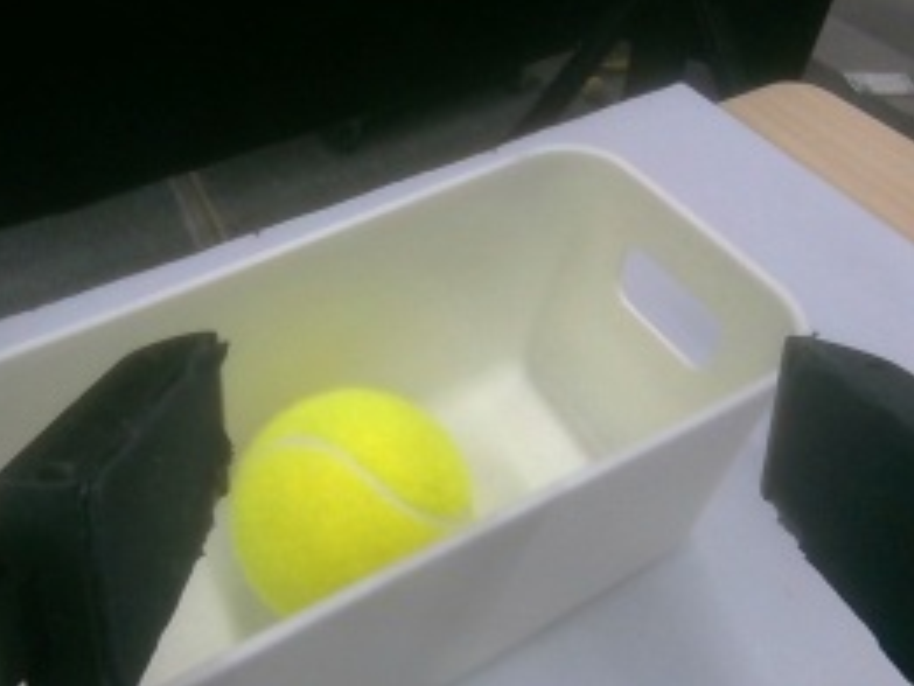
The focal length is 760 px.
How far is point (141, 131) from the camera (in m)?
1.15
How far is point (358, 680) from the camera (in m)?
0.17
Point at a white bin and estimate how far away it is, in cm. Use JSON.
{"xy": [513, 292], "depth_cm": 25.6}
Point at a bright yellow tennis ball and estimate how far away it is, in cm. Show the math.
Pixel: (351, 484)
Edges: (232, 539), (445, 432)
Size in pixels = sqrt((445 - 232)^2 + (539 - 432)^2) = 238 px
Actual size ≈ 6.3 cm
Depth = focal length * actual size / size in pixels = 760 * 6.3 / 238 = 20.1 cm
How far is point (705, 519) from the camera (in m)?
0.25
